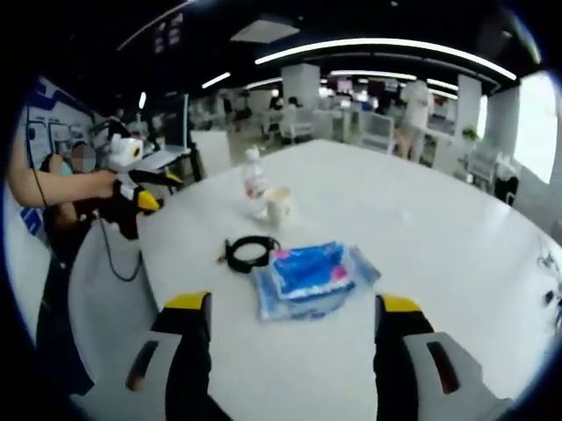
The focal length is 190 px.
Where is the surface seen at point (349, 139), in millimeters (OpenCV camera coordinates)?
(1227, -1537, 3511)

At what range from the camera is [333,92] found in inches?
119.49

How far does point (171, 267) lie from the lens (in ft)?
1.16

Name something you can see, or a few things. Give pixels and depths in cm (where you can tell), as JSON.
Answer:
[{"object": "cable", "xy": [250, 252]}, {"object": "blue packet", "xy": [307, 276], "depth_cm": 30.4}]

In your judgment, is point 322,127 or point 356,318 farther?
point 322,127

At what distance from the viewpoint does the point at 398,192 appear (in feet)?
1.86

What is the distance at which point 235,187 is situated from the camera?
2.169ft

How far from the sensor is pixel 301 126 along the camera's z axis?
10.323 feet

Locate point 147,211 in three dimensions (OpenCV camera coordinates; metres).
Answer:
(-0.535, -0.008, 0.549)

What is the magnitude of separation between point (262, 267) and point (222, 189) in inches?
17.09

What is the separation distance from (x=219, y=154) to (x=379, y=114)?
6.821 ft

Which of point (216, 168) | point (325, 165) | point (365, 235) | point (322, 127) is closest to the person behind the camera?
point (365, 235)

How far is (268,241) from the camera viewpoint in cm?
40.7

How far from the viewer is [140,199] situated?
26.4cm

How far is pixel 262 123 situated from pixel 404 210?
4.64 m

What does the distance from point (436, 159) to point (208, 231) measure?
316.9 cm

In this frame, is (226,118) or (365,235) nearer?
(365,235)

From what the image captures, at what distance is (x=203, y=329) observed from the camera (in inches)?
2.83
